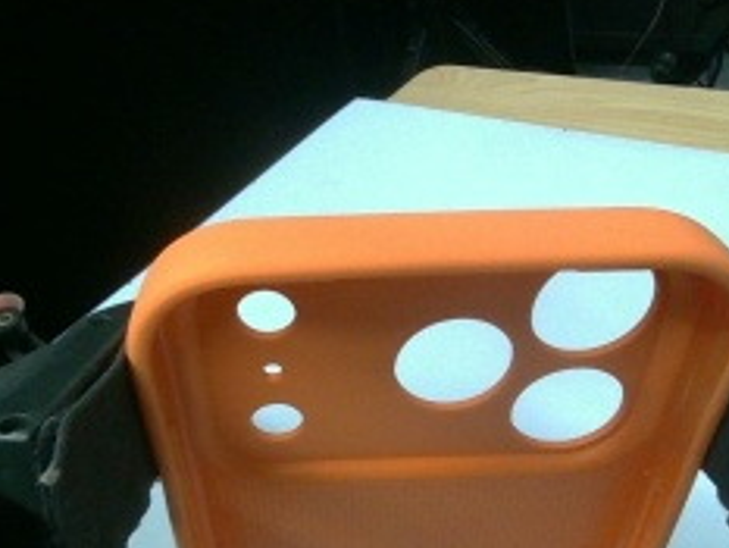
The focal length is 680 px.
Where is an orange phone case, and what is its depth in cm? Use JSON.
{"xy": [420, 537], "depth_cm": 9.9}
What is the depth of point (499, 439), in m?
0.092
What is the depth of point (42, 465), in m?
0.063
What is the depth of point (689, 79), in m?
1.534
